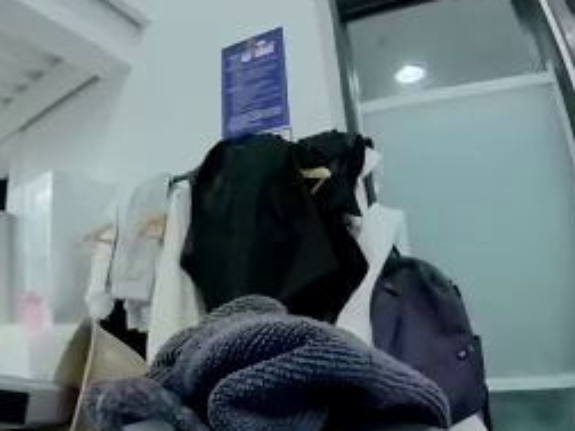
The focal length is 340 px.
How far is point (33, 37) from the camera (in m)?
1.338
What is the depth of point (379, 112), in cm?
143.7
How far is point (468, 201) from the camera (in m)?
1.250
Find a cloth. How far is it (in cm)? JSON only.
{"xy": [279, 240], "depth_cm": 75.9}
